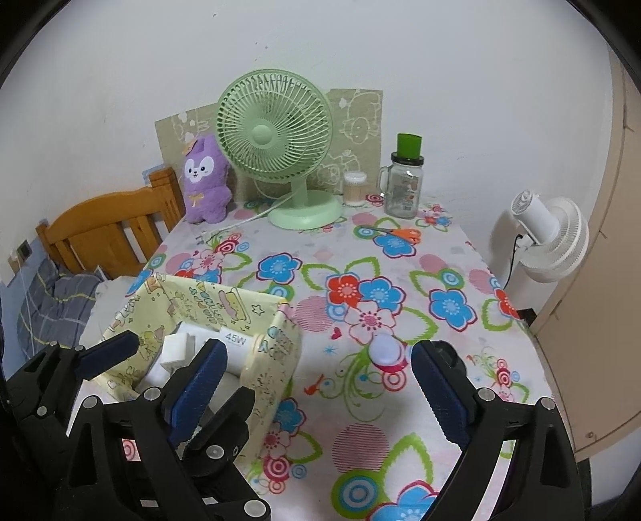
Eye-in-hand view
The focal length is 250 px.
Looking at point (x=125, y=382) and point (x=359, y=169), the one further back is point (x=359, y=169).
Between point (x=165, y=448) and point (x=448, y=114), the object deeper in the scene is point (x=448, y=114).
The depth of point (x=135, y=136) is 47.8 centimetres.
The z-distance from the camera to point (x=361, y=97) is 46.7 centimetres.
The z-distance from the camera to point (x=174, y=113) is 46.0 centimetres.
